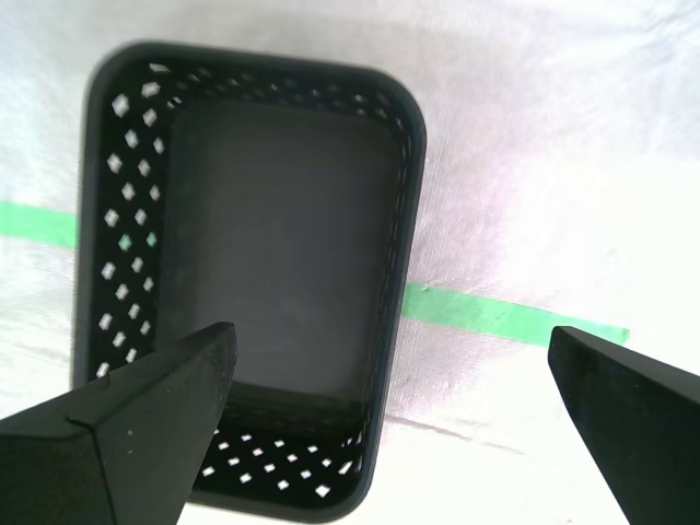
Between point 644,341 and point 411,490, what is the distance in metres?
0.154

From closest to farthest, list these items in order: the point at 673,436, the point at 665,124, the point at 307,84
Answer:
the point at 673,436, the point at 307,84, the point at 665,124

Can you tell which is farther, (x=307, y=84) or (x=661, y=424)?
(x=307, y=84)

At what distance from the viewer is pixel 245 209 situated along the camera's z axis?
8.93 inches

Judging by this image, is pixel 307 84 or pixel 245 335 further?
pixel 245 335

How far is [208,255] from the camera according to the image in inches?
9.12

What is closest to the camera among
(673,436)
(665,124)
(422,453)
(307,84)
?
(673,436)

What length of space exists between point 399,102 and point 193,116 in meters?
0.119

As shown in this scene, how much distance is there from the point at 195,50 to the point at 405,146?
9.6 centimetres

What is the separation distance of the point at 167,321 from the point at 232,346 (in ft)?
0.501

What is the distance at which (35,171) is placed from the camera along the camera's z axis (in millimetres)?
233

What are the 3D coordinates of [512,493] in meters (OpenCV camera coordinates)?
(0.089, 0.133, 0.243)

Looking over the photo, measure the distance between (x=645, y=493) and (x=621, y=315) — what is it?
0.569 ft

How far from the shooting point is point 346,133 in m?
0.217

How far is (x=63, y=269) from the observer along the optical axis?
24.0 centimetres

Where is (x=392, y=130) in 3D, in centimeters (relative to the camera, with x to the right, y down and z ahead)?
(1.7, -6.6, 20.8)

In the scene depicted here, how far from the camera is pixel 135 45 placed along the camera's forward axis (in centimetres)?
16.5

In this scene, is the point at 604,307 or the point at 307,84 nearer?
the point at 307,84

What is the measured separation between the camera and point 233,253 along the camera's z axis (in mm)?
231

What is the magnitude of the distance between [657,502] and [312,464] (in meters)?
0.177

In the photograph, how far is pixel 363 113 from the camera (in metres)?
0.207

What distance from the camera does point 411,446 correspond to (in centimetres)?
24.3

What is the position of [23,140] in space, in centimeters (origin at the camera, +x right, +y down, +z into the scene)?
(-18.5, -6.9, 23.1)
